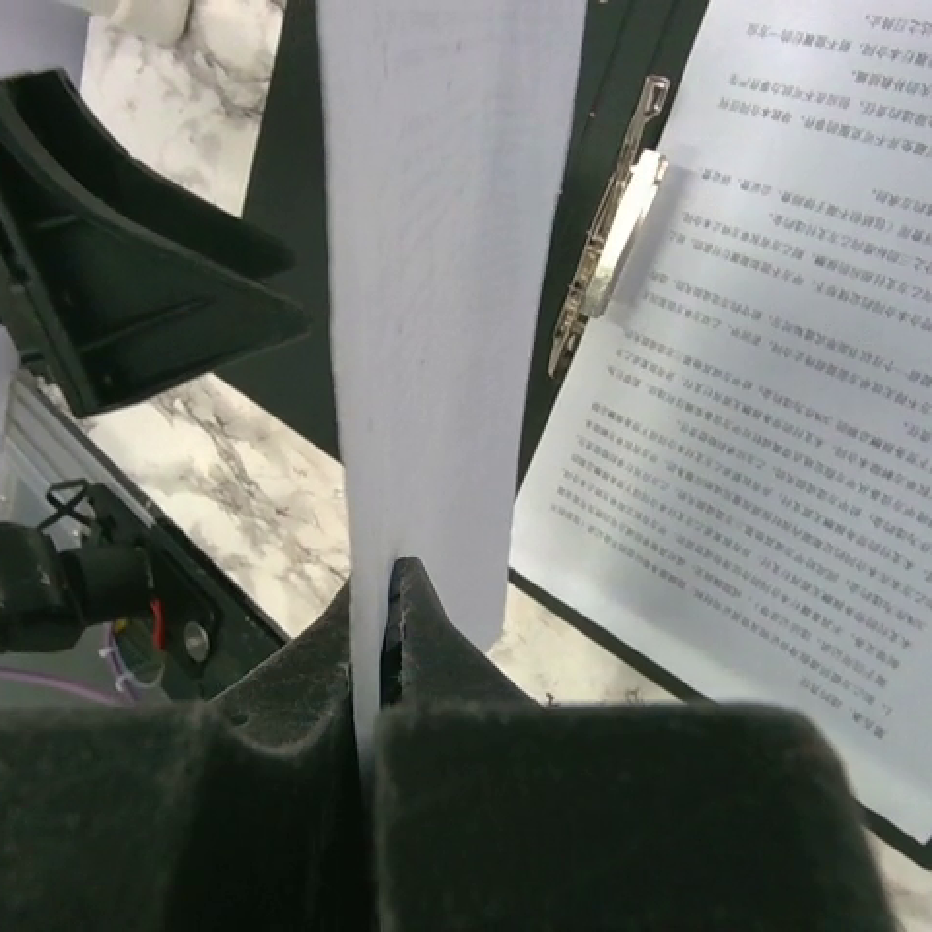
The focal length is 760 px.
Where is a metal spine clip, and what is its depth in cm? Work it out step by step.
Location: (639, 173)
Opposite edges: (562, 377), (669, 88)
Span in the image = √((669 − 562)² + (377 − 88)²) = 308 px
Real span ≈ 12.9 cm
Distance from the camera = focal length × real span / span in the image = 760 × 12.9 / 308 = 31.8 cm
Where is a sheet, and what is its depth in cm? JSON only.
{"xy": [781, 490], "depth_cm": 30.1}
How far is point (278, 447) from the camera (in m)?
0.505
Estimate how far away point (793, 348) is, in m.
0.293
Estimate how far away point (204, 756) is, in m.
0.037
